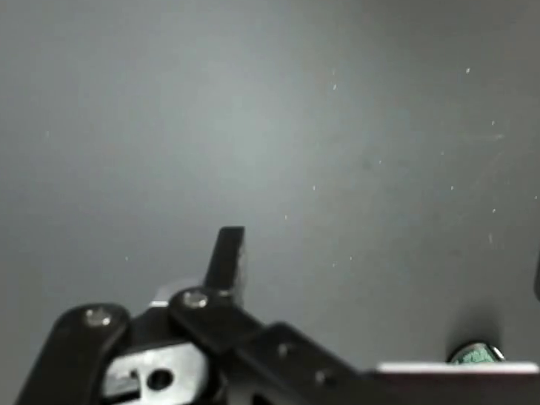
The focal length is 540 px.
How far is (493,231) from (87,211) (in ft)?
1.30

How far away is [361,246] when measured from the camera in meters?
0.54

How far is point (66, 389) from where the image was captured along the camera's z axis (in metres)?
0.09

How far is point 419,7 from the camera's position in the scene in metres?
0.45

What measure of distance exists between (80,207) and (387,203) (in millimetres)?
281

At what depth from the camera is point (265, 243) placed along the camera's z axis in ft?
1.71

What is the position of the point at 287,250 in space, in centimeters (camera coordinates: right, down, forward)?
(1.8, 4.6, 52.6)

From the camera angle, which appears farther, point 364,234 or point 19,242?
point 364,234

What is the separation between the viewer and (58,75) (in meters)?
0.43

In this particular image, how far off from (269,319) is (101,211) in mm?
198

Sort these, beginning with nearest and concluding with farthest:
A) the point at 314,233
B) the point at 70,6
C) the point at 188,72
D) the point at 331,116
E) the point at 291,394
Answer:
1. the point at 291,394
2. the point at 70,6
3. the point at 188,72
4. the point at 331,116
5. the point at 314,233

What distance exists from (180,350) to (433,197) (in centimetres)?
45.1

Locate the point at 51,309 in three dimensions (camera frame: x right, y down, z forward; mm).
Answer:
(-202, 99, 516)

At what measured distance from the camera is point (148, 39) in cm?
42.7

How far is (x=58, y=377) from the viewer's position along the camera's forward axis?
0.09 metres

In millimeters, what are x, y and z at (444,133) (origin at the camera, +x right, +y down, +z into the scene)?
(163, -64, 498)

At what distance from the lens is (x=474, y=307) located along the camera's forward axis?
59.1 cm

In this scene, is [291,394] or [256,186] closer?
[291,394]

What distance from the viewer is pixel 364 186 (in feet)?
1.67

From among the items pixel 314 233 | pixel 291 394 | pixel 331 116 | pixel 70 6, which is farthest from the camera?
pixel 314 233

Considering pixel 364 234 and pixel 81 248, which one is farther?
pixel 364 234

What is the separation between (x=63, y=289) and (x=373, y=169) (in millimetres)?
306
